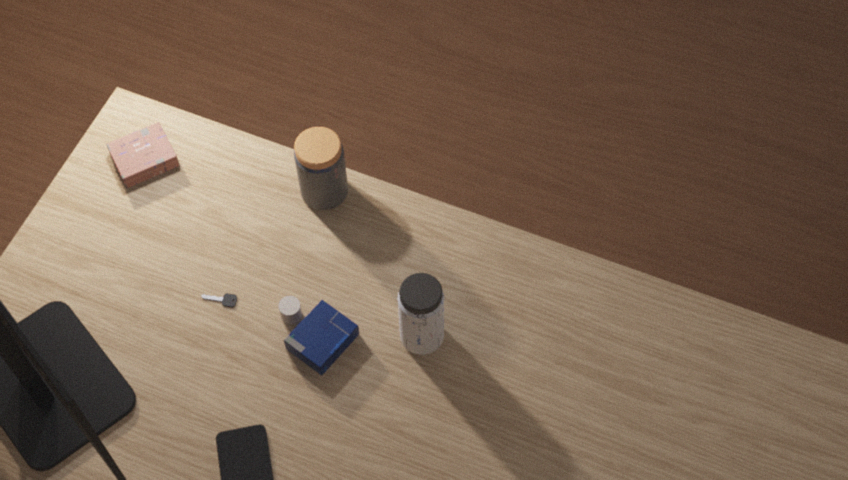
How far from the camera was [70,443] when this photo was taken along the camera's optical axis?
1656 millimetres

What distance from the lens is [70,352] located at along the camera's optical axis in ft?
5.661

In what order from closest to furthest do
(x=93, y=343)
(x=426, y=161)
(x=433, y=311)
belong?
(x=433, y=311)
(x=93, y=343)
(x=426, y=161)

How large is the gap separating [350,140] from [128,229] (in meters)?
1.063

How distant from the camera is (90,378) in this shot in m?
1.705

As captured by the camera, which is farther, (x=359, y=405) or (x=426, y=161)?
(x=426, y=161)

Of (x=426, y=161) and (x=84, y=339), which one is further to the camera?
(x=426, y=161)

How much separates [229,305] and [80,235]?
265mm

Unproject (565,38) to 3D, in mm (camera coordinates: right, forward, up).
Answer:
(348, 2989, 495)

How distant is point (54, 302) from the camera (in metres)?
1.766

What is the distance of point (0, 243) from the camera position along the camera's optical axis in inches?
106.78

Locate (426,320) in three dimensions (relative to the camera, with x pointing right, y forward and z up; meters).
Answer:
(0.003, 1.631, -0.108)

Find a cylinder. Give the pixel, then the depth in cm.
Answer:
(290, 310), 173.2 cm

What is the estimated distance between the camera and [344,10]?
304.3 centimetres

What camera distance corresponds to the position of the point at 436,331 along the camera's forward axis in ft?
5.497

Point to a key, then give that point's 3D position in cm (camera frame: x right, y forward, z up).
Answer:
(224, 299), at (-29.1, 177.3, -8.7)

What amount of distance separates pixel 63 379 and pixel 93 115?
51.62 inches

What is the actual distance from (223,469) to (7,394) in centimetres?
32.9

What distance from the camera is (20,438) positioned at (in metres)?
1.661
